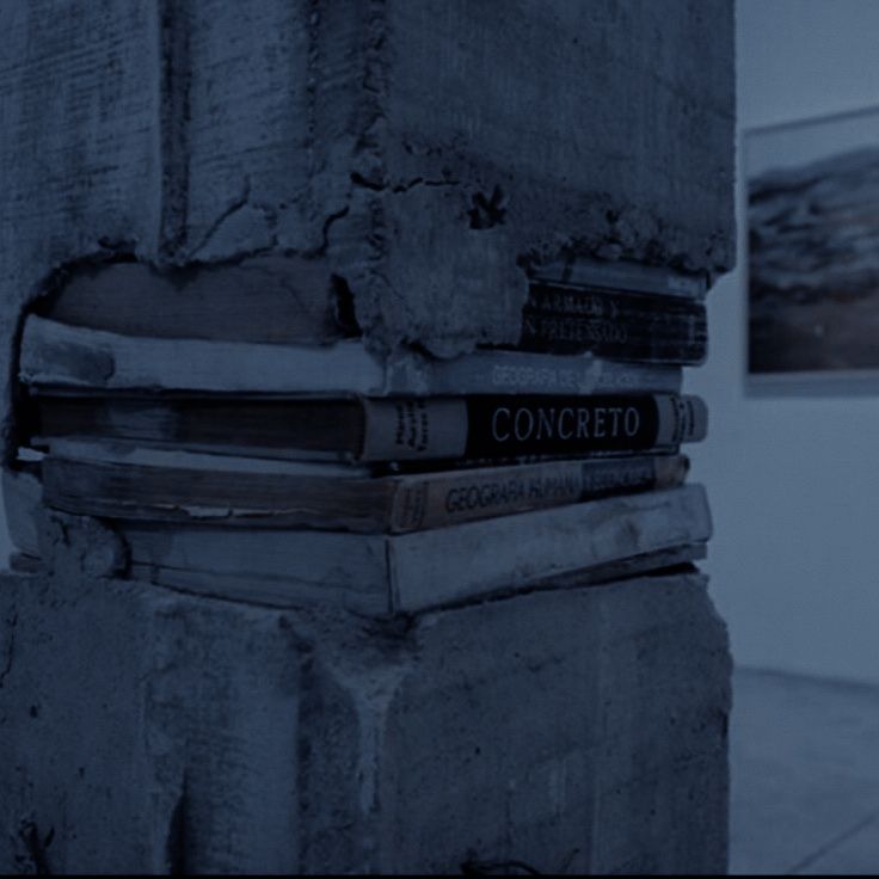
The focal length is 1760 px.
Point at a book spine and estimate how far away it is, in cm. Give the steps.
Location: (528, 425)
Opposite edges: (366, 430), (705, 420)
Apparent size = sqrt((705 - 366)**2 + (430 - 420)**2) = 339 px
Actual size ~ 13.7 cm
Depth = focal length * actual size / apparent size = 1760 * 13.7 / 339 = 71.1 cm
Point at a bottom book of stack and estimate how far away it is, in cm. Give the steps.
Location: (383, 551)
Opposite edges: (20, 541), (708, 536)
Apparent size = sqrt((708 - 20)**2 + (541 - 536)**2) = 688 px
Actual size ~ 26.9 cm
Depth = focal length * actual size / apparent size = 1760 * 26.9 / 688 = 68.8 cm
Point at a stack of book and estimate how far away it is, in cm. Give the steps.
Location: (364, 438)
Opposite edges: (20, 424), (699, 438)
Apparent size = sqrt((699 - 20)**2 + (438 - 424)**2) = 679 px
Actual size ~ 26.8 cm
Depth = focal length * actual size / apparent size = 1760 * 26.8 / 679 = 69.5 cm
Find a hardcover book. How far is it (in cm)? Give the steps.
Location: (381, 423)
Opposite edges: (37, 423), (706, 428)
Apparent size = sqrt((706 - 37)**2 + (428 - 423)**2) = 669 px
Actual size ~ 26.3 cm
Depth = focal length * actual size / apparent size = 1760 * 26.3 / 669 = 69.2 cm
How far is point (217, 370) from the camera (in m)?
0.685
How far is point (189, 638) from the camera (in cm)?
67.7
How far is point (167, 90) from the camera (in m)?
0.691
